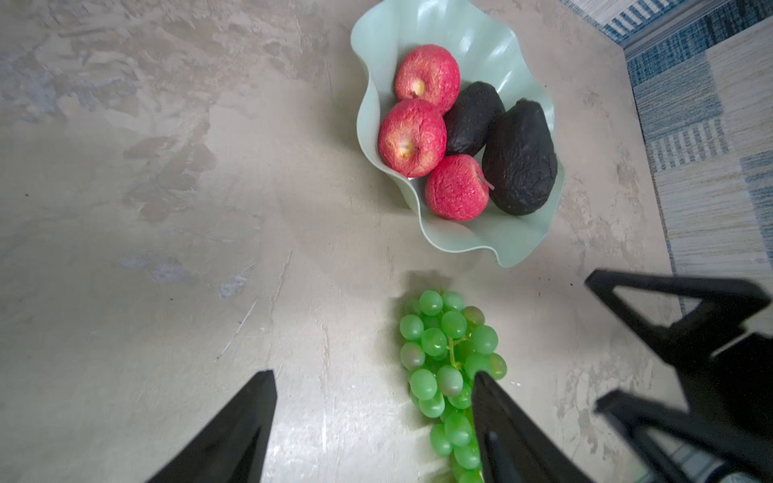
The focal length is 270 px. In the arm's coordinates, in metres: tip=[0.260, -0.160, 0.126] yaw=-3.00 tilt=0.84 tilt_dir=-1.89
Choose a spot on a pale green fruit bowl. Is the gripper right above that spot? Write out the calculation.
Pale green fruit bowl: at (398, 25)
Spot straight below the gripper: (298, 351)
Gap right in the image: about 0.050 m
Gap up in the image: about 0.231 m
Image right, in the arm's axes = (cos(yaw), sin(yaw)) = (cos(-3.00), sin(-3.00)) = (-0.990, -0.141)
Image up, in the arm's axes = (-sin(yaw), cos(yaw)) = (0.141, -0.990)
Move = gap right * image right + gap up * image up = 0.050 * (-0.990, -0.141) + 0.231 * (0.141, -0.990) = (-0.017, -0.236) m
New position = tip + move = (0.260, -0.160) + (-0.017, -0.236) = (0.243, -0.396) m
Distance to move = sqrt((-0.017)^2 + (-0.236)^2) = 0.237 m
Lined up (within 0.02 m)? 0.237 >= 0.02, so no
